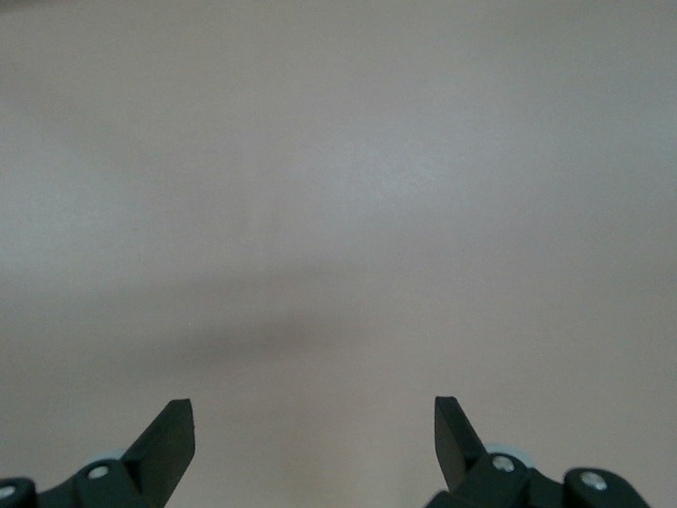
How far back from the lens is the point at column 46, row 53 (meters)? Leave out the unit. 0.59
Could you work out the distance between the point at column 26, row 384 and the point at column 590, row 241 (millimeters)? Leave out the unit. 911
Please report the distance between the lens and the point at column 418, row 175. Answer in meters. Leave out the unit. 0.61
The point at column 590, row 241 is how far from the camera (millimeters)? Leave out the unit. 617
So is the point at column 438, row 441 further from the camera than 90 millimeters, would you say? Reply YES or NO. YES
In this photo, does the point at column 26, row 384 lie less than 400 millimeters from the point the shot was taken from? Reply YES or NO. NO
